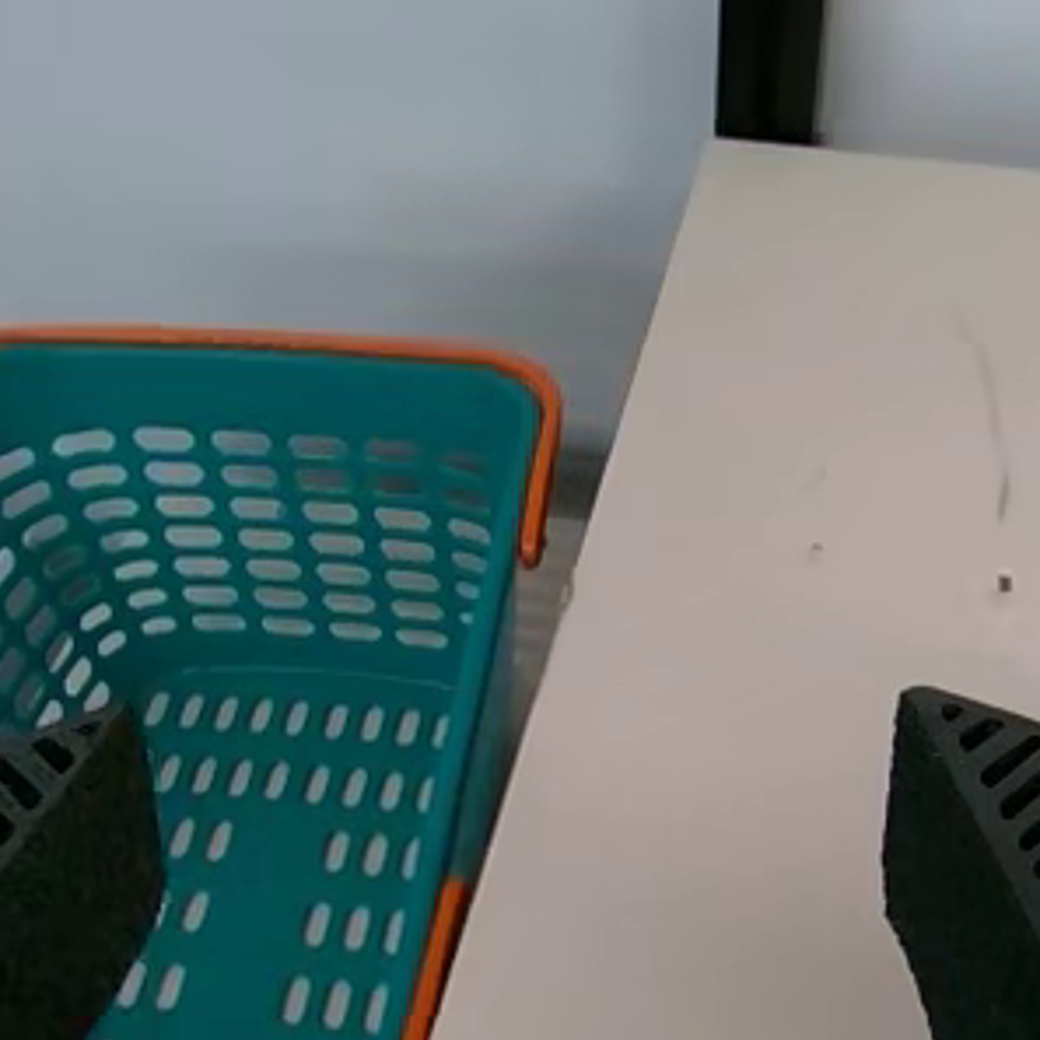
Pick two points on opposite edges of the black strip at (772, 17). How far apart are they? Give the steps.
Actual size ≈ 3.8 cm
Opposite edges: (722, 16), (824, 20)
Size in pixels = √((824 - 722)² + (20 - 16)²) = 102 px
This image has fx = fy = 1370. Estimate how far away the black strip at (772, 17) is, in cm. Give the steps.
Depth = focal length × actual size / size in pixels = 1370 × 3.8 / 102 = 51.0 cm
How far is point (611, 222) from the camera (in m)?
0.658
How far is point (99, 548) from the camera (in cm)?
63.0
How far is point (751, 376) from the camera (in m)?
0.472
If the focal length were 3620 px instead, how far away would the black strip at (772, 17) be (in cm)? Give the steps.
Depth = focal length × actual size / size in pixels = 3620 × 3.8 / 102 = 134.9 cm
